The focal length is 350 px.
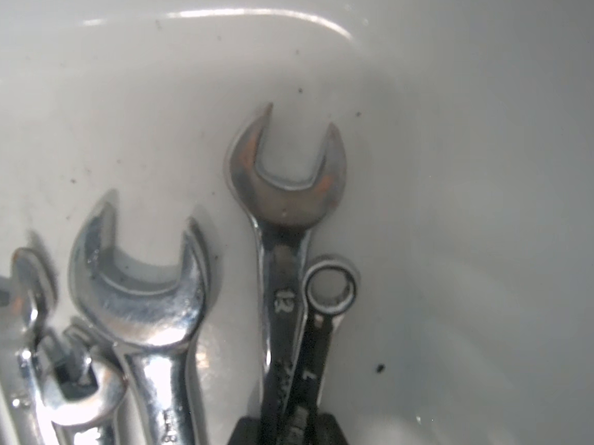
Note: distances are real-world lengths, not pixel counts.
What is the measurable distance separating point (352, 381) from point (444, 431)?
0.030m

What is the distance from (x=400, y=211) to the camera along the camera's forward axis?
8.6 cm

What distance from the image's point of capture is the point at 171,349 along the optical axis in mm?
89

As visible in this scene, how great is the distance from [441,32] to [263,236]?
0.057m

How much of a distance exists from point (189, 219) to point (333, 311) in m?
0.042

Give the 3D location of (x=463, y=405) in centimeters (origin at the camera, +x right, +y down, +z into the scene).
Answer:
(4.5, 4.7, 9.7)

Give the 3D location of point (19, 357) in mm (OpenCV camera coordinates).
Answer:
(-75, 34, 89)

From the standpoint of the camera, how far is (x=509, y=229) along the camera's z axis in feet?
0.285

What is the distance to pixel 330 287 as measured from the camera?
0.288 feet

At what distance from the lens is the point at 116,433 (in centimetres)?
9.6

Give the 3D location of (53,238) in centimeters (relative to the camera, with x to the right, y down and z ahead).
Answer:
(-6.2, 0.4, 8.5)

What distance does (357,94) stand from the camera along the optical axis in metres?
0.079

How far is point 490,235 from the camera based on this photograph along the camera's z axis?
87 mm

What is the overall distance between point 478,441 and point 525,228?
5.8cm

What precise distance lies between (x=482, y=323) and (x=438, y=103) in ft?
0.175

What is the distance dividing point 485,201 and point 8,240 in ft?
0.391

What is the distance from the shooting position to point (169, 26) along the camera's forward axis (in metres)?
0.075

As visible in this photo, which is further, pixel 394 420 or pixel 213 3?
pixel 394 420

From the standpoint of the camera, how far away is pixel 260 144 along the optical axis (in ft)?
0.266
